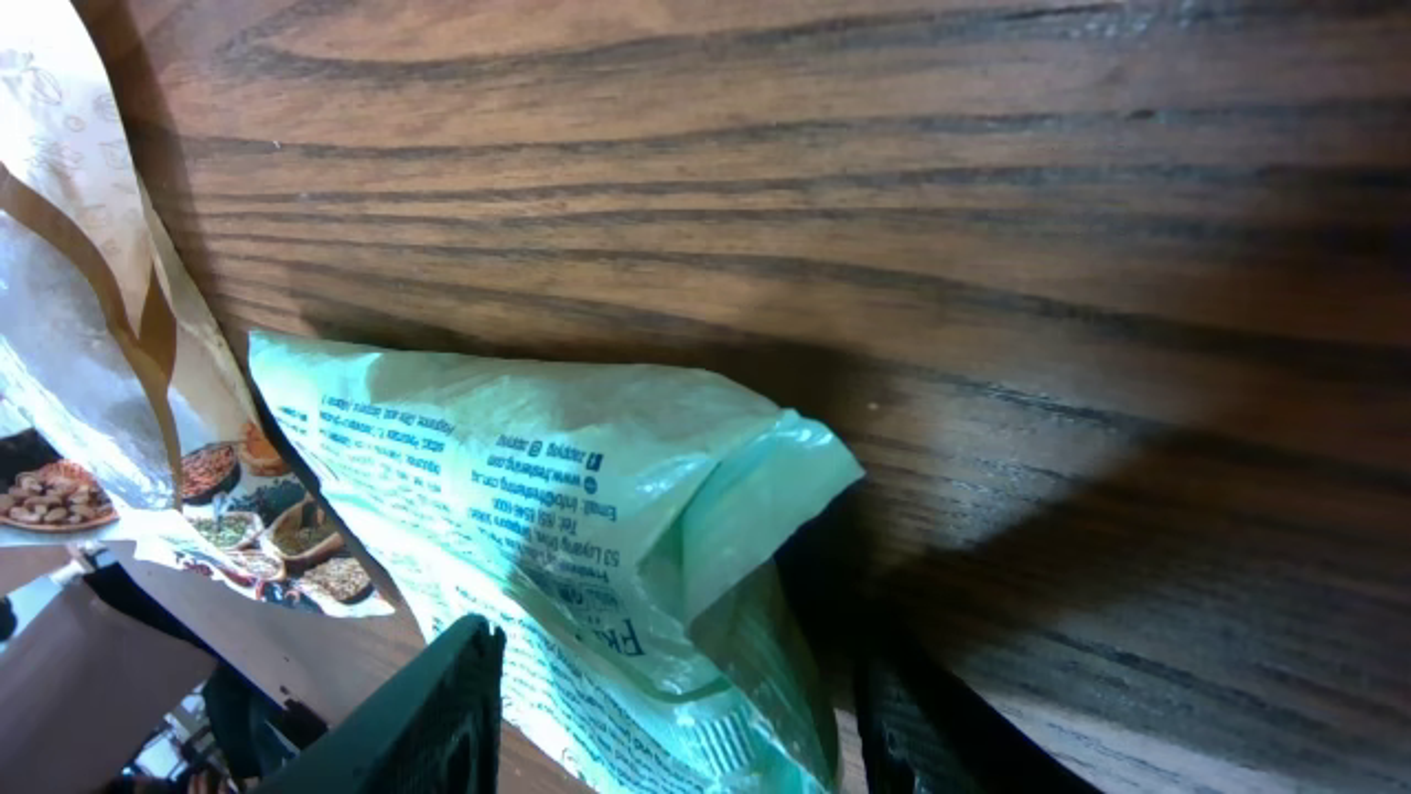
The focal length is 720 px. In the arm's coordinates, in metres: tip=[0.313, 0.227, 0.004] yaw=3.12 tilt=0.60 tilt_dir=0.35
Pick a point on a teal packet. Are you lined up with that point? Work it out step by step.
Teal packet: pixel (569, 497)
Spot straight below the gripper: (697, 656)
Error right in the picture ≈ -0.015 m
Error up in the picture ≈ 0.027 m
Picture right, in the arm's axes = (cos(yaw), sin(yaw)) = (cos(3.12), sin(3.12)) = (-1.000, 0.022)
Picture up, in the arm's axes = (-sin(yaw), cos(yaw)) = (-0.022, -1.000)
Move = error right · picture right + error up · picture up = -0.015 · (-1.000, 0.022) + 0.027 · (-0.022, -1.000) = (0.014, -0.027) m
Goal = tip + move = (0.313, 0.227) + (0.014, -0.027) = (0.327, 0.200) m
Distance to move = √(0.014² + (-0.027)²) = 0.030 m
Lined up (within 0.02 m)? 0.030 ≥ 0.02, so no
